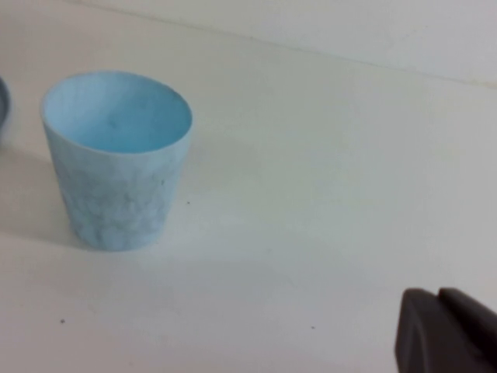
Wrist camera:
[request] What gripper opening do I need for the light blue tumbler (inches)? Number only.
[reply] 2.8
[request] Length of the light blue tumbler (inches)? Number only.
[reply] 4.1
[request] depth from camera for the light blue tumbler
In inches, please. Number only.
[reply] 8.7
